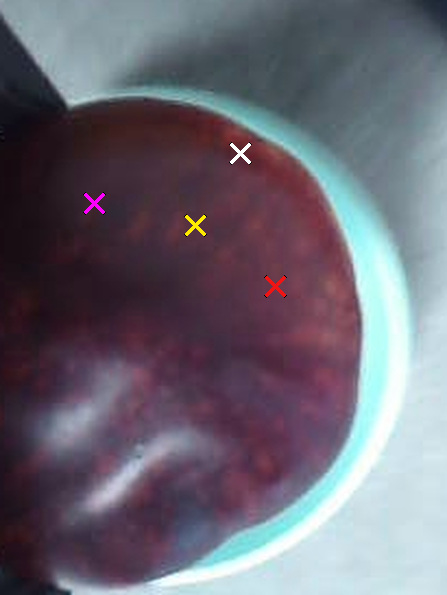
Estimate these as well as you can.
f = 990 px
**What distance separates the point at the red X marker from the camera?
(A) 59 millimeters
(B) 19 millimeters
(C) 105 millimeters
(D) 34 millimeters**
(C)

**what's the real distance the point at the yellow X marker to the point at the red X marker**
11 millimeters

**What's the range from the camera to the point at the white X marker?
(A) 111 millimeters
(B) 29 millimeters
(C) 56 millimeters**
(A)

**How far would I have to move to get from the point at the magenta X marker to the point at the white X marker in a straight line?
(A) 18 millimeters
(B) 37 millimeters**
(A)

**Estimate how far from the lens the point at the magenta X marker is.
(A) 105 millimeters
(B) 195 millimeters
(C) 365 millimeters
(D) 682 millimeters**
(A)

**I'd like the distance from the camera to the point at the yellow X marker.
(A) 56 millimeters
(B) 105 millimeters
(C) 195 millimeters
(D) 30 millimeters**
(B)

